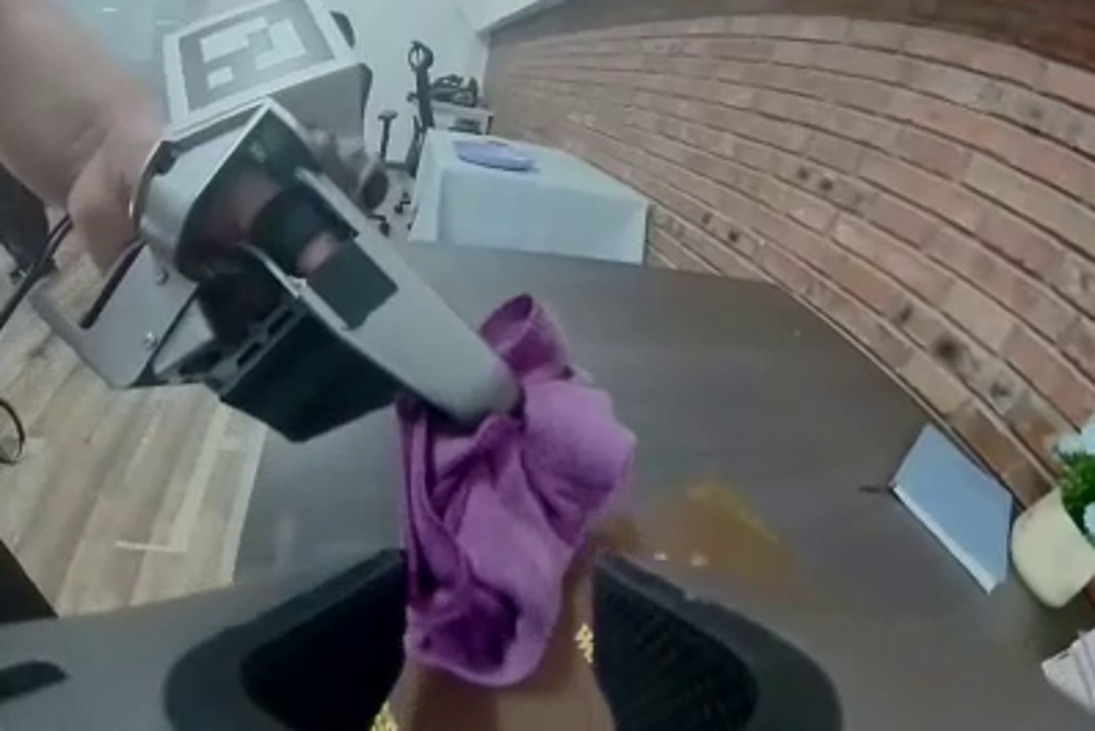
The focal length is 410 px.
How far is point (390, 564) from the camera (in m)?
0.088
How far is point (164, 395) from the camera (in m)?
1.152
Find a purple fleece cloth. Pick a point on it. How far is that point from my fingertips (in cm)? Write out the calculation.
Where the fingertips would meet: at (471, 549), depth ≈ 10.7 cm
Purple fleece cloth: at (503, 500), depth ≈ 12.5 cm
Ahead = object depth - fingertip depth = 12.5 - 10.7 = 1.8 cm
Right of the fingertips ≈ 0.9 cm
Down from the fingertips ≈ -0.7 cm
Distance = √(ahead² + right² + down²) = √(1.8² + 0.9² + (-0.7)²) = 2.1 cm
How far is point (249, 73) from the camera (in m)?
0.110
